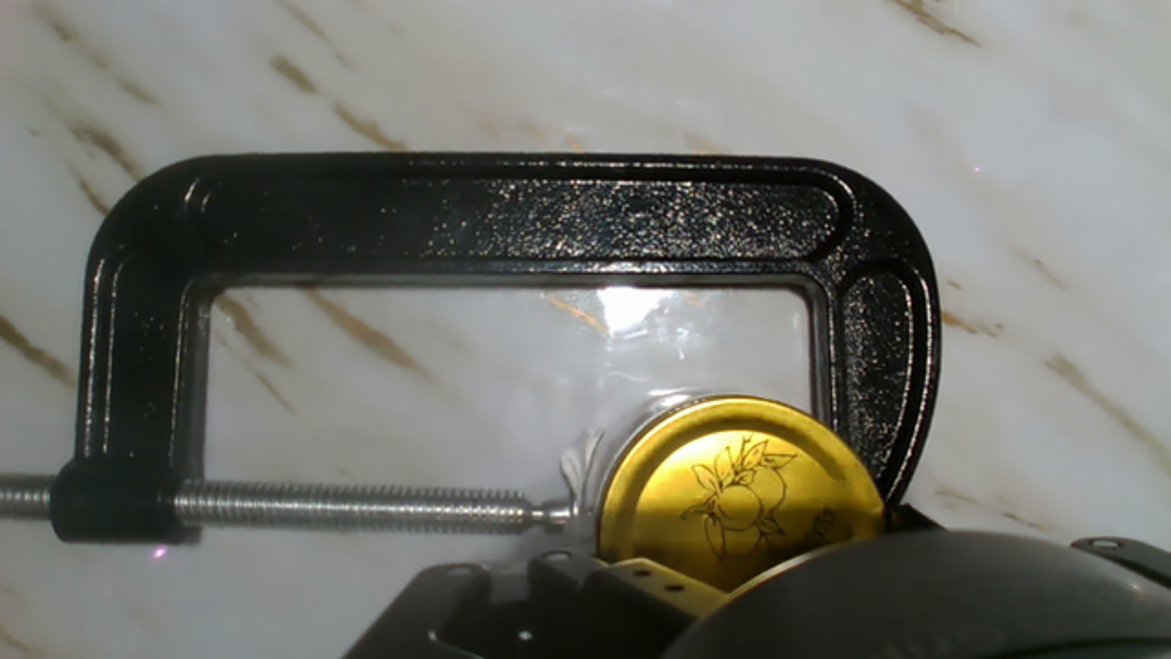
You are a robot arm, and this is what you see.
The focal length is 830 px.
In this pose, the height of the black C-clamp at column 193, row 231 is 24 mm.
